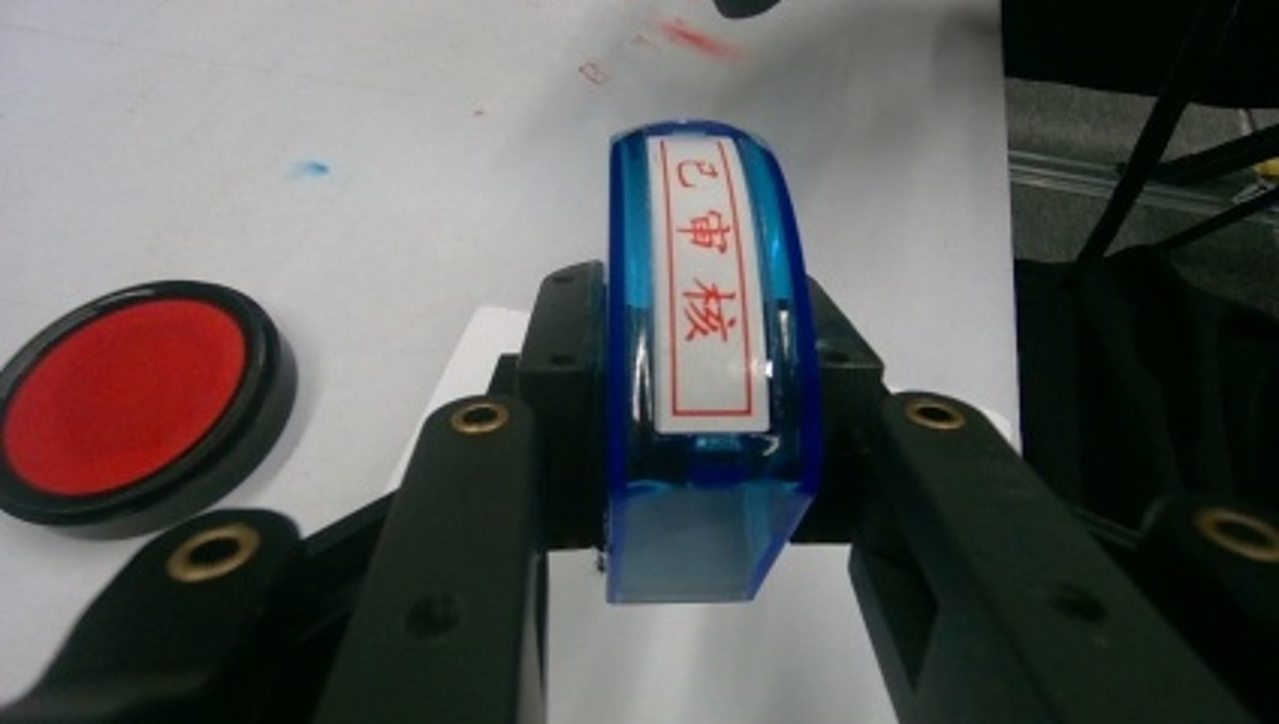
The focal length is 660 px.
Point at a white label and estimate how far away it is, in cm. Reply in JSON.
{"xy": [707, 306], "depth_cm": 7.6}
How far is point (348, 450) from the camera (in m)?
0.164
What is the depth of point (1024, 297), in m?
0.291
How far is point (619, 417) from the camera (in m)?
0.074
